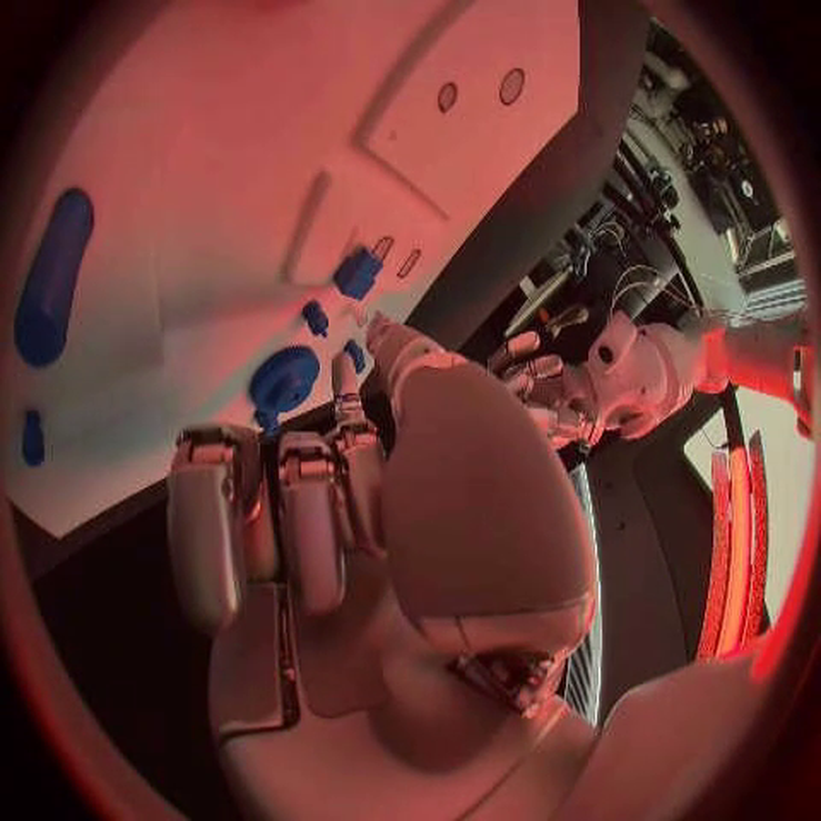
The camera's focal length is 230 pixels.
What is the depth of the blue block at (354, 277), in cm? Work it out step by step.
Real size ≈ 2.6 cm
Edges: (344, 293), (372, 252)
Size in the image = √((372 − 344)² + (293 − 252)²) = 50 px
Distance from the camera = focal length × real size ÷ size in the image = 230 × 2.6 ÷ 50 = 12.0 cm
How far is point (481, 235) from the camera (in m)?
0.211
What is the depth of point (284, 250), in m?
0.097
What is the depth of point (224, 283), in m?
0.084
